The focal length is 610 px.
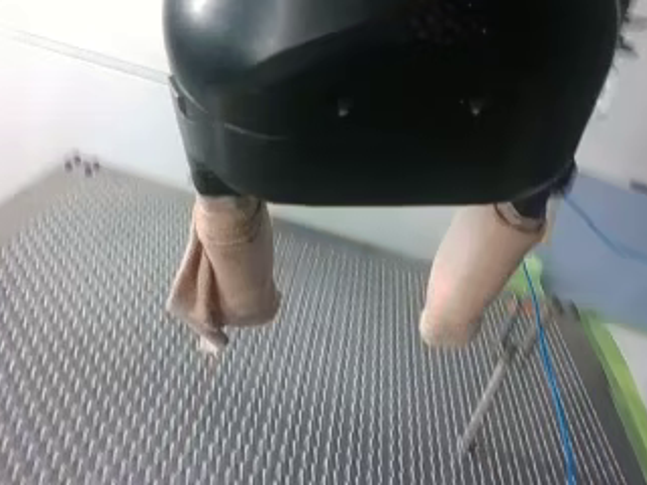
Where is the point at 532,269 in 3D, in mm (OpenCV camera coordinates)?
(343, 45, 1010)

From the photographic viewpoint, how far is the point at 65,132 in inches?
55.69

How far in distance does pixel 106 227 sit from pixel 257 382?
32.9 centimetres

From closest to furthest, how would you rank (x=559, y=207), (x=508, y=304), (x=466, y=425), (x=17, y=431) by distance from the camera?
(x=17, y=431) → (x=466, y=425) → (x=508, y=304) → (x=559, y=207)

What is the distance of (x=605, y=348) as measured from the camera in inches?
34.47

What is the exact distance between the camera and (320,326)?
73.1 centimetres

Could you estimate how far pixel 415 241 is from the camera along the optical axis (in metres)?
1.256

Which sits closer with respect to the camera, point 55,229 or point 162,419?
point 162,419

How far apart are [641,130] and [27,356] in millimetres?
1474

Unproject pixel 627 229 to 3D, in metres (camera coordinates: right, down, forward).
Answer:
(0.640, -0.027, 1.303)

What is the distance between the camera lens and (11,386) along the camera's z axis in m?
0.522

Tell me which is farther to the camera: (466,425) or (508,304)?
(508,304)

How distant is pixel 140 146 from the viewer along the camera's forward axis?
141.1cm

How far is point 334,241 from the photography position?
94.8 centimetres

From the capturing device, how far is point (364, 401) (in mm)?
630

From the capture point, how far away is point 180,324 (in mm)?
661

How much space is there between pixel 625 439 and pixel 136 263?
604 mm

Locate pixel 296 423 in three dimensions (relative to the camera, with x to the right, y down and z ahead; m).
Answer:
(-0.026, 0.171, 0.575)

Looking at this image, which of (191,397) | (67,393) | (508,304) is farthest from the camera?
(508,304)

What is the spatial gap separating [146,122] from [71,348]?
897mm

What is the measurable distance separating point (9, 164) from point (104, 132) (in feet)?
0.864

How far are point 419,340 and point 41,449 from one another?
0.449 metres
